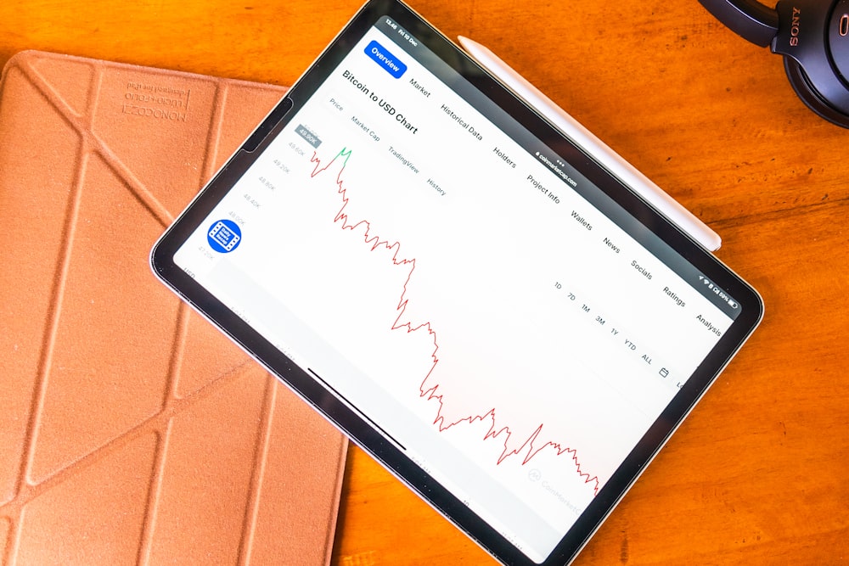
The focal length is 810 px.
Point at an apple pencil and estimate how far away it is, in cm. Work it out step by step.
Location: (593, 145)
Edges: (460, 36), (717, 247)
Size in the image = sqrt((717 - 460)**2 + (247 - 36)**2) = 333 px
True size ~ 16.4 cm
Depth = focal length * true size / size in the image = 810 * 16.4 / 333 = 39.9 cm
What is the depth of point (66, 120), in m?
0.43
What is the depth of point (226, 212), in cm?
37.9
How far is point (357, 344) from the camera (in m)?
0.38
